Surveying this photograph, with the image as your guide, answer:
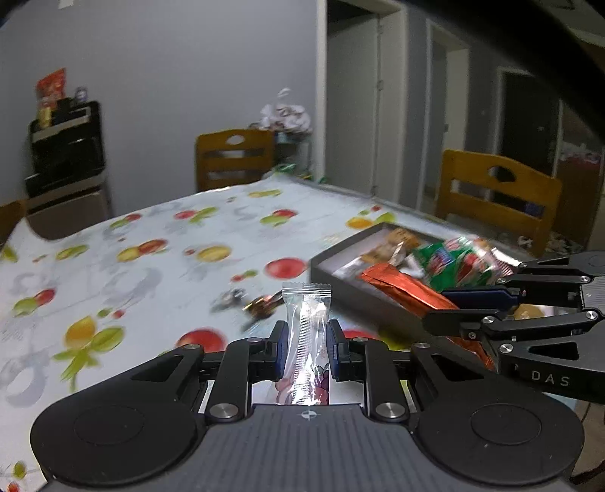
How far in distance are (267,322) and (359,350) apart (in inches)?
8.39

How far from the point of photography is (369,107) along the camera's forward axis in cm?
232.5

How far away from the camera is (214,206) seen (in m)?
0.65

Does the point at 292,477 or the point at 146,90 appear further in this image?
the point at 146,90

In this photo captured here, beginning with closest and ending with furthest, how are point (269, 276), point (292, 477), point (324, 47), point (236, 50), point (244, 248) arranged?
point (292, 477)
point (269, 276)
point (244, 248)
point (236, 50)
point (324, 47)

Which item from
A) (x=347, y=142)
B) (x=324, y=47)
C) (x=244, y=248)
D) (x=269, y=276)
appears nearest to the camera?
(x=269, y=276)

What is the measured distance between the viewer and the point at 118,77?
93.3 centimetres

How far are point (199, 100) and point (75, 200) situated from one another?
0.83m

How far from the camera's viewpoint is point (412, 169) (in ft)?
8.27

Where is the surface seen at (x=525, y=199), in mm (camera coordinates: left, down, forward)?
(-684, -195, 694)

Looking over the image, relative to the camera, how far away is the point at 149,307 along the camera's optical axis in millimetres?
316

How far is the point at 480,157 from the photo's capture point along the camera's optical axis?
0.76 metres

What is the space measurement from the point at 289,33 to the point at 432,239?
65.77 inches

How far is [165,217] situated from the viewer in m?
0.59

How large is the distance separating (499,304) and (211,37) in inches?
66.42

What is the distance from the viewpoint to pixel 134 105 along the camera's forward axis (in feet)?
3.47

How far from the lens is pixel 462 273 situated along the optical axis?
0.942ft

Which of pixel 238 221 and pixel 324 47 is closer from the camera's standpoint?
pixel 238 221

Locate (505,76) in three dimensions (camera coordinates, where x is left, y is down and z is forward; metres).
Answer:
(-2.709, -2.556, 2.572)

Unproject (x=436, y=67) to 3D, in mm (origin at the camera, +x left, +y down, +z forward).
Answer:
(-1446, -2196, 2425)

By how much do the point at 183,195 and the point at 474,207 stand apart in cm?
141.4

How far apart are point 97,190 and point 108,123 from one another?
0.44 m

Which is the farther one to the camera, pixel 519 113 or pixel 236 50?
pixel 519 113
